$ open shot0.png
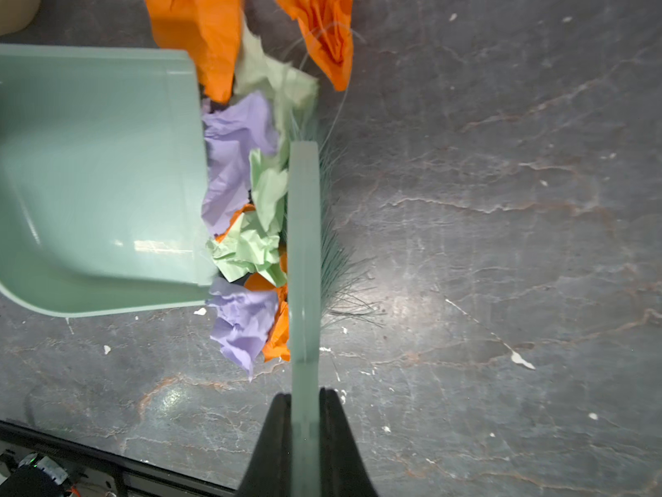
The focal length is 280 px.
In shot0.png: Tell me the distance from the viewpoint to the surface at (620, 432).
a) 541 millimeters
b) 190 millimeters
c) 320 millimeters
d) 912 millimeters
b
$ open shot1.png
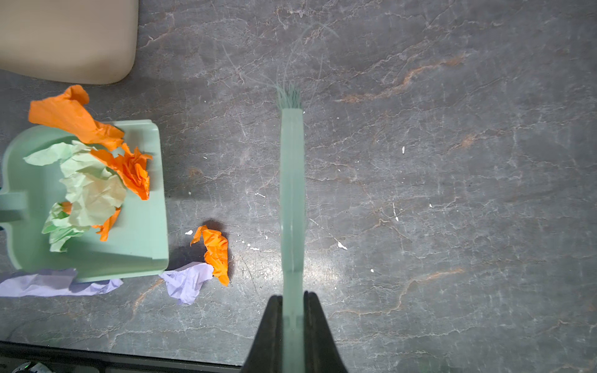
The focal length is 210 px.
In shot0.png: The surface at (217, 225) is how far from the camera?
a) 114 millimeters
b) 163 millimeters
b
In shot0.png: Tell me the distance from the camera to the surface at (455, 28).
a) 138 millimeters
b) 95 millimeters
a
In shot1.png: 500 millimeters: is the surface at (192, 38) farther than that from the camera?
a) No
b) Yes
a
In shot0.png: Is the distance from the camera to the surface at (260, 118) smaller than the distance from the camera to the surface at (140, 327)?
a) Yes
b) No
a
